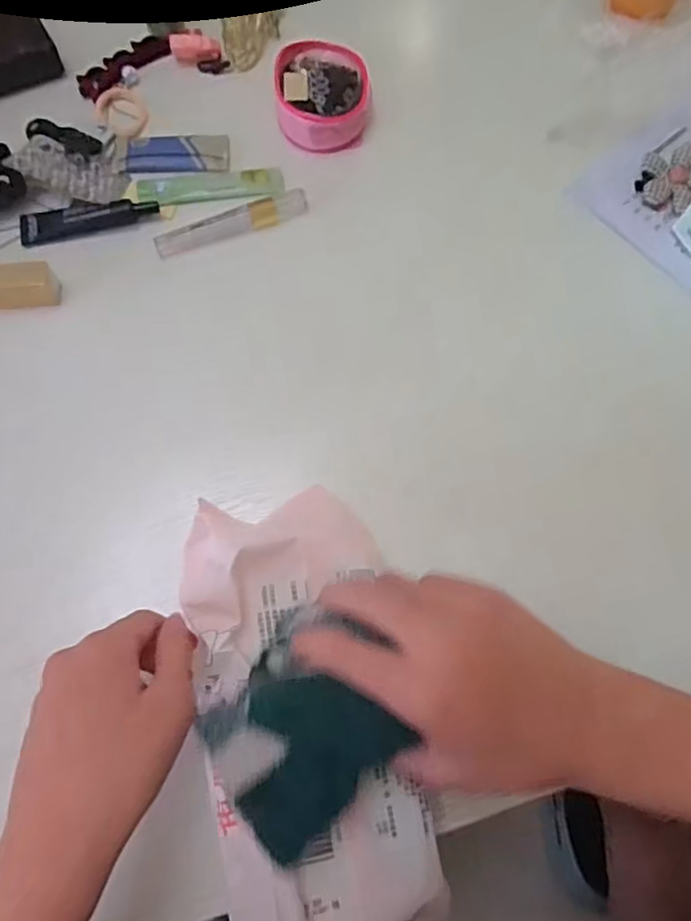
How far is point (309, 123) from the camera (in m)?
0.50
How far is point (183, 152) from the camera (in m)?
0.50
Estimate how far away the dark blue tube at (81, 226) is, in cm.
47.4
